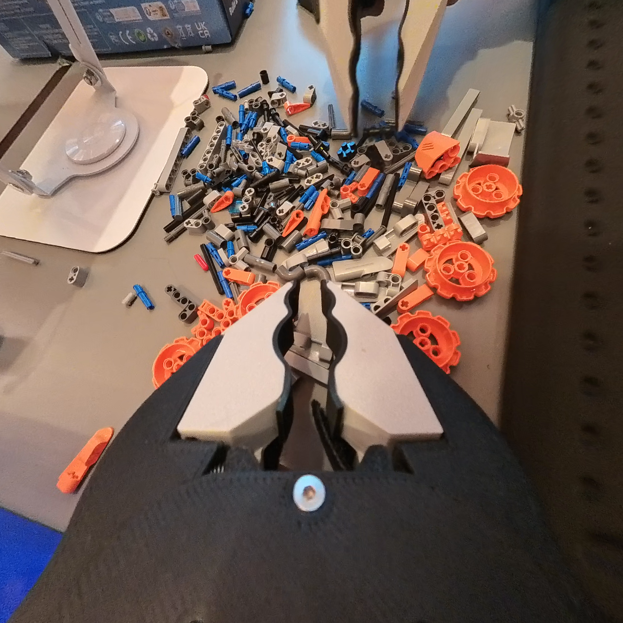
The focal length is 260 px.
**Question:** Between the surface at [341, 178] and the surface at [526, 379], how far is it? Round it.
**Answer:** 0.18 m.

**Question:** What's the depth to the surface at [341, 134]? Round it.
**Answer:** 0.21 m.

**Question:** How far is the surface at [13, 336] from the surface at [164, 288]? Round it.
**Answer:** 0.14 m.

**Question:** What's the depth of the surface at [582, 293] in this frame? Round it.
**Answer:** 0.13 m.

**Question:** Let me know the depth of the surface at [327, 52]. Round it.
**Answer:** 0.17 m.

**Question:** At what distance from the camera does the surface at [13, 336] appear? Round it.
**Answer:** 0.21 m.

